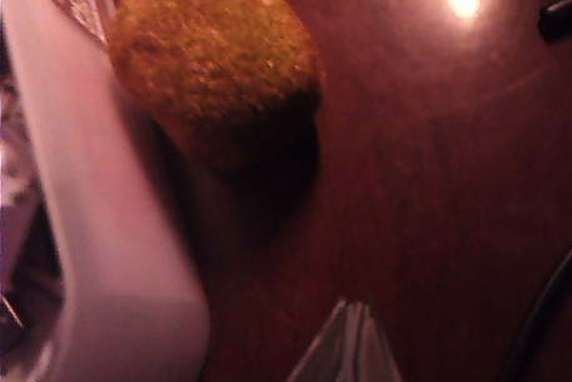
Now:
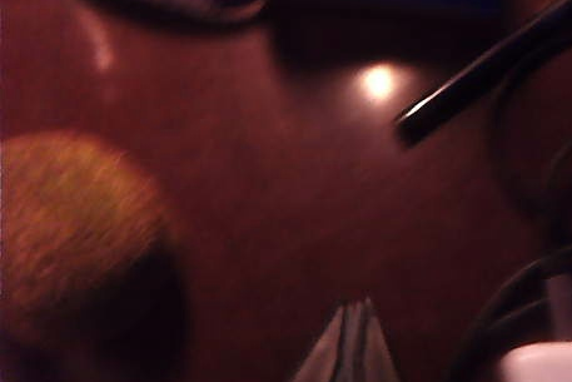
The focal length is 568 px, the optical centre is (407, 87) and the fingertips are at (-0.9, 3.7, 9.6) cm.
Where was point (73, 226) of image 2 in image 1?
[241, 48]
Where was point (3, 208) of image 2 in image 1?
[176, 18]
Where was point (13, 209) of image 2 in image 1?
[186, 20]
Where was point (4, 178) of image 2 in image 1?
out of view
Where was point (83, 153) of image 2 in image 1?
out of view
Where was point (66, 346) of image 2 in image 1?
[214, 163]
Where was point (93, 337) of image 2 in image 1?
[244, 156]
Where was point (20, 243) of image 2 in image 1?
[192, 52]
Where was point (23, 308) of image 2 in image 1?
[190, 113]
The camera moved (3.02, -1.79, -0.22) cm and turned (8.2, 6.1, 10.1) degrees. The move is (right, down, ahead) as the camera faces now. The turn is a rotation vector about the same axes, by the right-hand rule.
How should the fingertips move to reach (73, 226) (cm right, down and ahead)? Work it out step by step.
Match in image 1: (241, 48)
Lens distortion: small
With the camera's turn undone = (241, 48) rotated by (-8.2, -6.1, -10.1) degrees = (175, 166)
Parallax in x = 175 − 73 = 102 px
Pixels from centre = 175 − 407 = -232 px
Depth = (focal length × move right − pixels from centre × move ahead) ÷ parallax = (568 × 3.02 − (-232) × (-0.22)) ÷ 102 = (1715.36 − 51.04) ÷ 102 = 1664.32 ÷ 102 = 16.3 cm
Right of the camera = (x − centre x) × depth ÷ focal length = (73 − 407) × 16.3 ÷ 568 = -9.6 cm
Down from the camera = (y − centre y) × depth ÷ focal length = (226 − 87) × 16.3 ÷ 568 = 4.0 cm
From the fingertips = (right, down, depth) − fingertips = (-9.6, 4.0, 16.3) − (-0.9, 3.7, 9.6) = (-8.7, 0.3, 6.7) cm
Between the fingers? no
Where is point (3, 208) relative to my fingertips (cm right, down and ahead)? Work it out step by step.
Match in image 1: (176, 18)
Lens distortion: small
With the camera's turn undone = (176, 18) rotated by (-8.2, -6.1, -10.1) degrees = (101, 147)
Parallax in x = 101 − 3 = 98 px
Pixels from centre = 101 − 407 = -306 px
Depth = (focal length × move right − pixels from centre × move ahead) ÷ parallax = (568 × 3.02 − (-306) × (-0.22)) ÷ 98 = (1715.36 − 67.32) ÷ 98 = 1648.04 ÷ 98 = 16.8 cm
Right of the camera = (x − centre x) × depth ÷ focal length = (3 − 407) × 16.8 ÷ 568 = -11.9 cm
Down from the camera = (y − centre y) × depth ÷ focal length = (208 − 87) × 16.8 ÷ 568 = 3.6 cm
From the fingertips = (right, down, depth) − fingertips = (-11.9, 3.6, 16.8) − (-0.9, 3.7, 9.6) = (-11.0, -0.1, 7.2) cm
Between the fingers? no
